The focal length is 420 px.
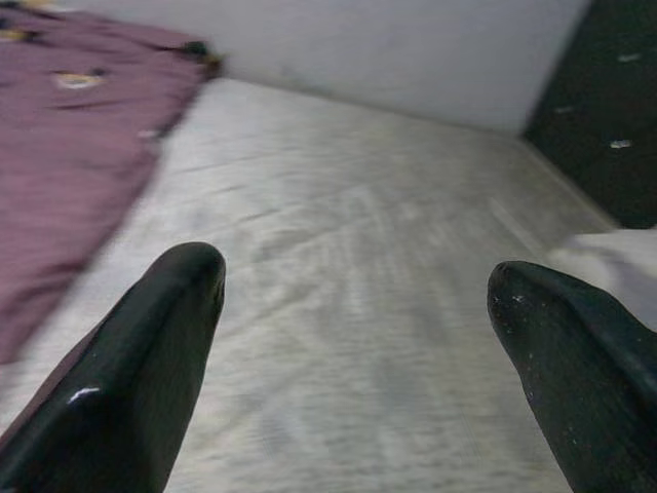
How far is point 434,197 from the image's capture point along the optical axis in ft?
3.137

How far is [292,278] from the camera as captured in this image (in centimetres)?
62.9

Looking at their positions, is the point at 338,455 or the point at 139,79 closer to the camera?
the point at 338,455

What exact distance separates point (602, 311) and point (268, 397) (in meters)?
0.437

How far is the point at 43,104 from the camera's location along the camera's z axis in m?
0.847

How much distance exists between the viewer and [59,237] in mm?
553

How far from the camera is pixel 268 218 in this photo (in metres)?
0.744

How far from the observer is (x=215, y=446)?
0.408 m

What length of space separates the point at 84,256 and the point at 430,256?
54.9cm

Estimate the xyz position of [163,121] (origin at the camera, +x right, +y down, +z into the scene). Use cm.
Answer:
(-36.2, -27.1, 90.6)

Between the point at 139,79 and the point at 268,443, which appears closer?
the point at 268,443

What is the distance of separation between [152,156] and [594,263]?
841mm

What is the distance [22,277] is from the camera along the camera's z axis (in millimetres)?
478

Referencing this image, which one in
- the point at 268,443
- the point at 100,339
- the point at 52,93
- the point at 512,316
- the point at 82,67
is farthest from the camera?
the point at 82,67

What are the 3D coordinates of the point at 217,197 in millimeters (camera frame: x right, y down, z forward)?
(-206, -88, 759)

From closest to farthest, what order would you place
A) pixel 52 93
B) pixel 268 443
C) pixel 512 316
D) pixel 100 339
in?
1. pixel 100 339
2. pixel 512 316
3. pixel 268 443
4. pixel 52 93

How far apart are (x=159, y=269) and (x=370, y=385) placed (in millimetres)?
460

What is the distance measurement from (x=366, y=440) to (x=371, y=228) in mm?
421

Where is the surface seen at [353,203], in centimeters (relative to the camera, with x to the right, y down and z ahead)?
(4.7, -8.6, 85.1)

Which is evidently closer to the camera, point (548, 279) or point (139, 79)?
point (548, 279)

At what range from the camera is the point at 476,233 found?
0.869m

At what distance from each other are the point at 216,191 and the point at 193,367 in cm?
73.0

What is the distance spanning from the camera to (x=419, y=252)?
0.766 m
